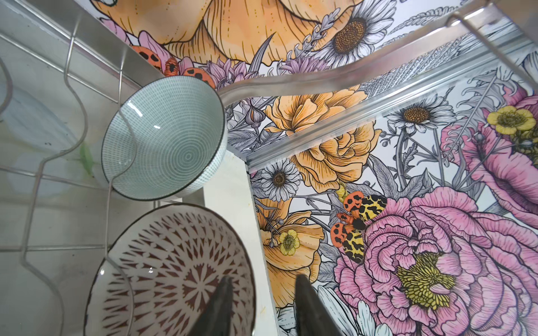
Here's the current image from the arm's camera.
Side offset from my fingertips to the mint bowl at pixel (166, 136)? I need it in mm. 92 to the left
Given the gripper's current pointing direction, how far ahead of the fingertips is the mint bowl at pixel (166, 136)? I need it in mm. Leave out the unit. 119
